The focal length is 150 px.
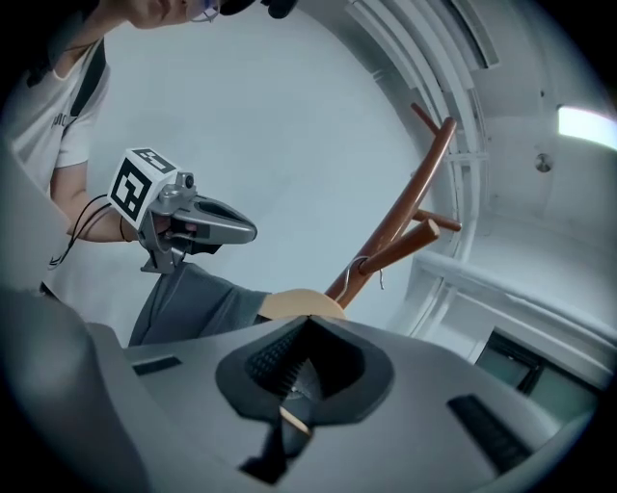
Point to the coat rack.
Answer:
(410, 190)

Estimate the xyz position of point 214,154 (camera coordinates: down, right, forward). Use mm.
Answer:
(-309, -330, 405)

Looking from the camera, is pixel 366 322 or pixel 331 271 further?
pixel 366 322

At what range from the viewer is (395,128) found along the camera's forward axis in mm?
735

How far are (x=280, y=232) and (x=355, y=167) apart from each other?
0.51 meters

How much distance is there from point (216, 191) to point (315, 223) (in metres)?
0.43

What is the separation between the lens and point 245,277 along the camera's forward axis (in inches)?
22.35

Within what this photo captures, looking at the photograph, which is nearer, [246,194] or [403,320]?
[246,194]

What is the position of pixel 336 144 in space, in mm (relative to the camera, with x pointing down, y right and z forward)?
(-460, 126, 596)

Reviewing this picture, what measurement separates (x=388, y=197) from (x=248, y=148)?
2.710ft

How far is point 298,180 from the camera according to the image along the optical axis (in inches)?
22.12

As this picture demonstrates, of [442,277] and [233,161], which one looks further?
[442,277]

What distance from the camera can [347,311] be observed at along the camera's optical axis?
93.0cm

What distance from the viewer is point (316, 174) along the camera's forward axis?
0.59m

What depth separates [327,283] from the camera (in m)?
0.78

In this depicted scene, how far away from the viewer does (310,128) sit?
523mm

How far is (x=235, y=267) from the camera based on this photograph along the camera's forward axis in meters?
0.54

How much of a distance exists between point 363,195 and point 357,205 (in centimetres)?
7.2
